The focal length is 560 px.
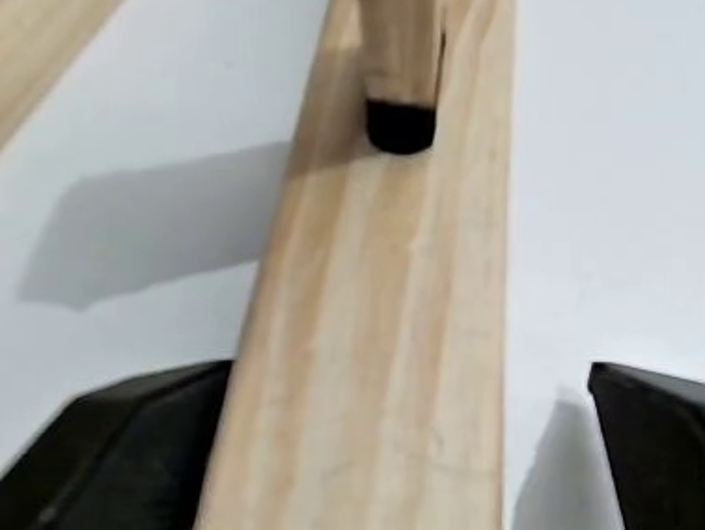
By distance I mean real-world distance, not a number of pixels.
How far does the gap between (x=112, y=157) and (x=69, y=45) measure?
0.04m

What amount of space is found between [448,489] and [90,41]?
13.5cm

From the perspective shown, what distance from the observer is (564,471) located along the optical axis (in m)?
0.09

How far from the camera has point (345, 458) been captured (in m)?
0.07

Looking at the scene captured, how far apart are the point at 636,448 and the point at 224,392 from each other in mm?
60

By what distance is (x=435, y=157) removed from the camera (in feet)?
0.31

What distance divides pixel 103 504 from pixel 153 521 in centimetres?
1.0

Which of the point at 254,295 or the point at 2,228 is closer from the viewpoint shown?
the point at 254,295

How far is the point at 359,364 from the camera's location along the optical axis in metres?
0.08

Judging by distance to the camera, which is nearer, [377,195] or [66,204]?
[377,195]

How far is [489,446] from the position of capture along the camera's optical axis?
0.229ft

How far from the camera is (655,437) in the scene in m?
0.07

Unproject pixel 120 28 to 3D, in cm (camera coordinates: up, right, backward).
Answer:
(5.5, -5.5, -15.1)

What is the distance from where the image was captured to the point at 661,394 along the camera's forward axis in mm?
70

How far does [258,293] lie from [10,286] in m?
0.05

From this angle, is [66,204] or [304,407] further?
[66,204]

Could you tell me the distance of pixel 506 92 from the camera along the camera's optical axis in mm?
105

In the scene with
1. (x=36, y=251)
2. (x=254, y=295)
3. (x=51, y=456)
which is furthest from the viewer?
(x=36, y=251)

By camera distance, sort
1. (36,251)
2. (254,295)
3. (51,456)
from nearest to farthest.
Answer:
(51,456) < (254,295) < (36,251)

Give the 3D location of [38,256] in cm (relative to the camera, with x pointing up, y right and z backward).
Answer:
(0.1, -5.8, -11.1)

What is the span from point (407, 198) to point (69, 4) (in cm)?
9.9

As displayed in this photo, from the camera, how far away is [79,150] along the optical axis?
128 mm

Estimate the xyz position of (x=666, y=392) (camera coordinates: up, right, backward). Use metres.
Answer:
(-0.016, 0.041, -0.070)
